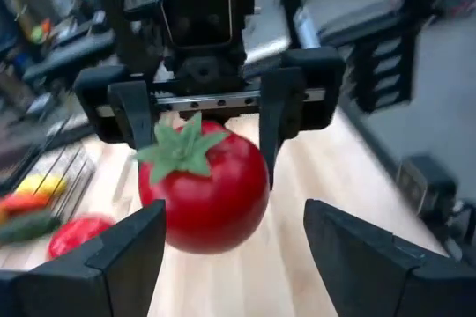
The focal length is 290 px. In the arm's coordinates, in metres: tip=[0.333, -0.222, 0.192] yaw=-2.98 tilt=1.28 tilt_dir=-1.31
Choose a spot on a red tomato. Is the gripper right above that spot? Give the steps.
Red tomato: pixel (83, 228)
Spot straight below the gripper: below the image
Offset right in the image ≈ -0.225 m
Offset up in the image ≈ 0.156 m
Image right, in the arm's axes = (cos(yaw), sin(yaw)) = (cos(-2.98), sin(-2.98)) = (-0.987, -0.161)
Image up, in the arm's axes = (-sin(yaw), cos(yaw)) = (0.161, -0.987)
Move = offset right · image right + offset up · image up = -0.225 · (-0.987, -0.161) + 0.156 · (0.161, -0.987) = (0.247, -0.118) m
Target = tip + move = (0.333, -0.222) + (0.247, -0.118) = (0.580, -0.340) m
Length of the move = √(0.247² + (-0.118)²) = 0.274 m
Lined up (within 0.02 m)? 0.274 ≥ 0.02, so no
